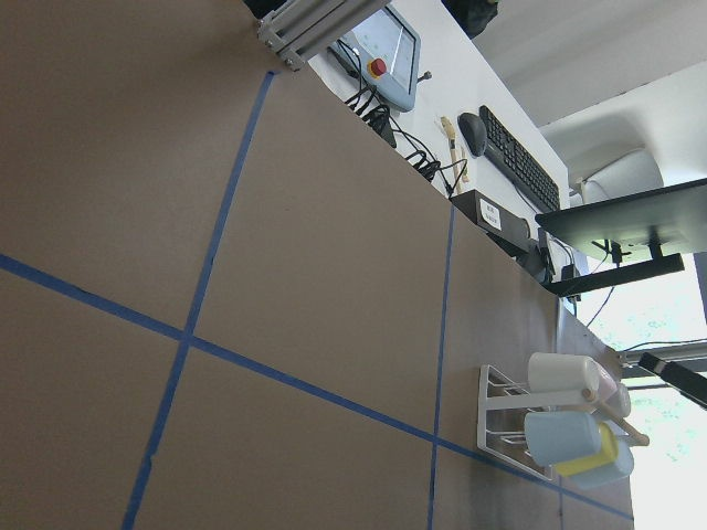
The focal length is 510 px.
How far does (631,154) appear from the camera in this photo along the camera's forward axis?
88.90 inches

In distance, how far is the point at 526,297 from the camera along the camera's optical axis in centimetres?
102.8

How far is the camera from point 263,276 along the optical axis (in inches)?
21.63

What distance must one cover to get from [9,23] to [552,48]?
2.500m

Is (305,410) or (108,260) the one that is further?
(305,410)

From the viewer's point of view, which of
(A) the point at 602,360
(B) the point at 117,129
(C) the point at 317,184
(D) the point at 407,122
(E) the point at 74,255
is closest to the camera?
(E) the point at 74,255

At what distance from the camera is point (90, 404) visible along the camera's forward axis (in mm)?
396

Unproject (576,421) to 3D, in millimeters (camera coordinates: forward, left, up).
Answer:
(706, -305, -211)

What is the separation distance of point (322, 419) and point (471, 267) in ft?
1.435

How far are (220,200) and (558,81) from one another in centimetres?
227.7

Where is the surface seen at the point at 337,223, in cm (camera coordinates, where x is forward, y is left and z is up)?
(65.7, 2.1, 5.7)

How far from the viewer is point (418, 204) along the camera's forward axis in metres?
0.809

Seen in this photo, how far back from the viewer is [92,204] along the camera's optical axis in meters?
0.432

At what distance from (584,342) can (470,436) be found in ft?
1.918

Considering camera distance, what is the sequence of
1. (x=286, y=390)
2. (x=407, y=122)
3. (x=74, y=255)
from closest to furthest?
1. (x=74, y=255)
2. (x=286, y=390)
3. (x=407, y=122)

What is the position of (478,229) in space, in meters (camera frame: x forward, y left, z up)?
(0.945, -0.230, 0.072)

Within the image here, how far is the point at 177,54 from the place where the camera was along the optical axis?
1.742 feet

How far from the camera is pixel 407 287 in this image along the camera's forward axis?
73.7 cm

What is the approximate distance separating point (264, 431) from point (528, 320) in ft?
2.191

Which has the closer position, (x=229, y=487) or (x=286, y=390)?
(x=229, y=487)

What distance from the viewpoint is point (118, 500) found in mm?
394

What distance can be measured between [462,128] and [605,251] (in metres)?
0.450

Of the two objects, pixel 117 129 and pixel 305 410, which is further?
pixel 305 410
